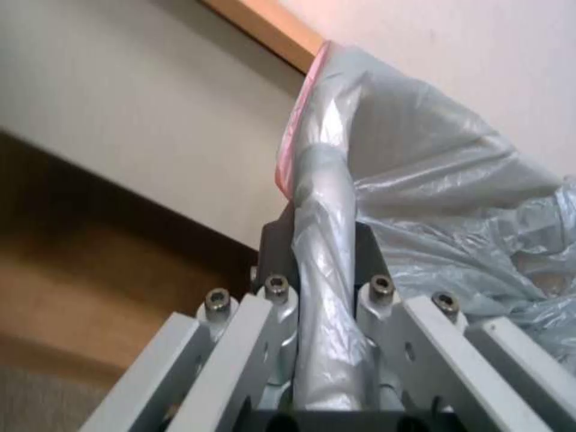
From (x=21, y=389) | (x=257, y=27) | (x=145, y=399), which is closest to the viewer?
(x=145, y=399)

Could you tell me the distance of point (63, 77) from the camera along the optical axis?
0.756ft

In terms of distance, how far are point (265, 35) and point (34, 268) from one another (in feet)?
1.352

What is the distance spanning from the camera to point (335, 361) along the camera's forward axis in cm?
9.1

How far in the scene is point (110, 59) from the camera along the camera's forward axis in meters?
0.228

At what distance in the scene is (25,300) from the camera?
0.374 metres

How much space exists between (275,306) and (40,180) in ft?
1.796

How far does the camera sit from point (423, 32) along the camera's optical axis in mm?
541

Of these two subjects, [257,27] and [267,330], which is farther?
[257,27]

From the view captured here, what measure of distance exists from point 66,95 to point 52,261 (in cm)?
27.4

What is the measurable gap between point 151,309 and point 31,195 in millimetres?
230

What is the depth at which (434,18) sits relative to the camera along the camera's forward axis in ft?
1.750

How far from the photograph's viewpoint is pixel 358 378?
3.51 inches

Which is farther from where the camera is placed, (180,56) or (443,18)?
(443,18)

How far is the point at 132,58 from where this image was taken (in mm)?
228

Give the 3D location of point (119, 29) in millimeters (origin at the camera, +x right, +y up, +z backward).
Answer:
(-128, 104, -220)

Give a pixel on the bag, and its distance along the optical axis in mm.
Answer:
[327, 300], 99 mm

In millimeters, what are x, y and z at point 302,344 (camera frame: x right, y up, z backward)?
(4, -32, -97)
